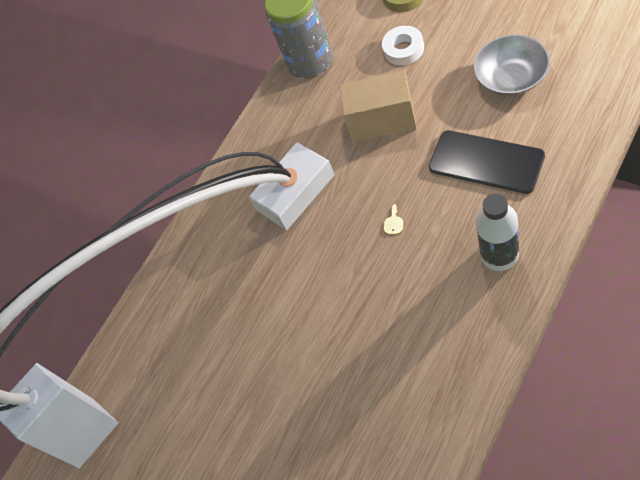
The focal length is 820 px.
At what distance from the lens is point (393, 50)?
1296 millimetres

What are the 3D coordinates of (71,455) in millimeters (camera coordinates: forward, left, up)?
(1076, 325, -282)

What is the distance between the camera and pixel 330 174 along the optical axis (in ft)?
4.010

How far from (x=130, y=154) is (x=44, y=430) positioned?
1.667 m

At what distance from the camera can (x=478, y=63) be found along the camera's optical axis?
123.7cm

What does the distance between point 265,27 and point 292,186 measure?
1.634 meters

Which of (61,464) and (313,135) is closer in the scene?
(61,464)

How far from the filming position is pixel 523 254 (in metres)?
1.104

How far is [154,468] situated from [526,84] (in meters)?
0.762

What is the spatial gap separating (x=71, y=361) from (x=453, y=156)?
1.467 metres

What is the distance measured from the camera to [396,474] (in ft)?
3.304

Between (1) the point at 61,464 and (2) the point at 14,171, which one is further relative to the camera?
(2) the point at 14,171

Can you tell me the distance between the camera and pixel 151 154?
2.555 meters

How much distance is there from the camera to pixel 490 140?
1.190 metres

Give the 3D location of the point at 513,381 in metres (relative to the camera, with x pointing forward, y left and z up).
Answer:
(1.027, -0.242, -0.177)

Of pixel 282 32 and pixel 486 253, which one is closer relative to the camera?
pixel 486 253

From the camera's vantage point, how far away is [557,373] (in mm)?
1950

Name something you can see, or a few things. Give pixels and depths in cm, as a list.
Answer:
- bottle (497, 233): 101.6 cm
- bowl (512, 64): 124.9 cm
